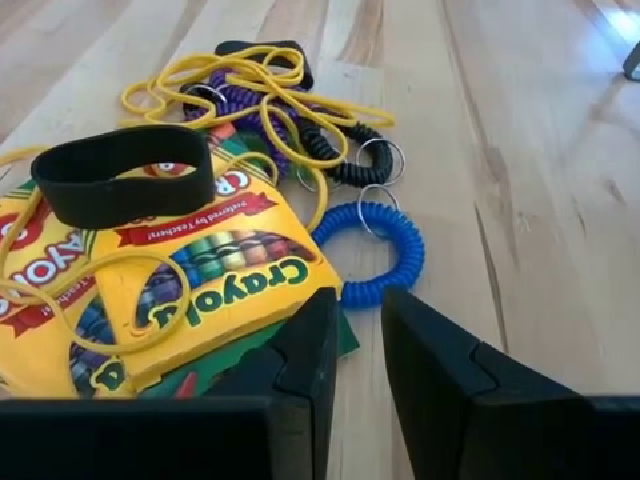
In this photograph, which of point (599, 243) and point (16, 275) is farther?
point (599, 243)

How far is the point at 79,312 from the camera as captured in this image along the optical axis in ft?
0.45

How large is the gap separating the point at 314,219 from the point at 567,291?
0.372ft

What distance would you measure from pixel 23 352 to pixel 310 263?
0.09m

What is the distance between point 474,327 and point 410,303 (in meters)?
0.08

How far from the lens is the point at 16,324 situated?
5.21 inches

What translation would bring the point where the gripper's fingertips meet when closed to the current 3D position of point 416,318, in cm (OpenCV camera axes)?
(0.7, -0.3, -2.2)

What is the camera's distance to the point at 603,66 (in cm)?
33.6

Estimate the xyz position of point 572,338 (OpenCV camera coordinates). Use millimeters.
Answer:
(100, 39, 169)

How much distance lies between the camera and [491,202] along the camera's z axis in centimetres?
21.5

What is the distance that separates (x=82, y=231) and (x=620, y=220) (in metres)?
0.25

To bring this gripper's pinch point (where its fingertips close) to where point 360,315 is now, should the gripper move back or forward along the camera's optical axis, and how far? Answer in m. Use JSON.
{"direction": "forward", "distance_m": 0.053}

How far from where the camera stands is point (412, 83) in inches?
10.94

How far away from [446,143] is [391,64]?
8.3cm

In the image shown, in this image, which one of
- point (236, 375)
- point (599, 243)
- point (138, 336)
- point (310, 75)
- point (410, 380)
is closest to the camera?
point (236, 375)

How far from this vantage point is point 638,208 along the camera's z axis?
0.742 ft

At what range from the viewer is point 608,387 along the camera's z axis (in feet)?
0.52

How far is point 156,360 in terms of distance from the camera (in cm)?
12.2

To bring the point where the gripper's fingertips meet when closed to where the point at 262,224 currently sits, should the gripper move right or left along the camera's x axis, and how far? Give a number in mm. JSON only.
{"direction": "left", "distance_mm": 33}

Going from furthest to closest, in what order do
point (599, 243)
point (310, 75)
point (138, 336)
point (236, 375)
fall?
1. point (310, 75)
2. point (599, 243)
3. point (138, 336)
4. point (236, 375)

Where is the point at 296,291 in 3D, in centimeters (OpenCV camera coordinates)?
(-0.8, 1.7, 14.3)

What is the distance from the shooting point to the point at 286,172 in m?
0.20

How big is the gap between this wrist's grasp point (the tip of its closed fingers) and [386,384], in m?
0.05

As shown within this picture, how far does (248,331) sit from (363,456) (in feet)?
0.17

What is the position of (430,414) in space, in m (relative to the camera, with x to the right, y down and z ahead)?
(0.019, 0.030, 0.076)

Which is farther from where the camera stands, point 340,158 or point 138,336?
point 340,158

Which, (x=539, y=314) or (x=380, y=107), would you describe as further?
(x=380, y=107)
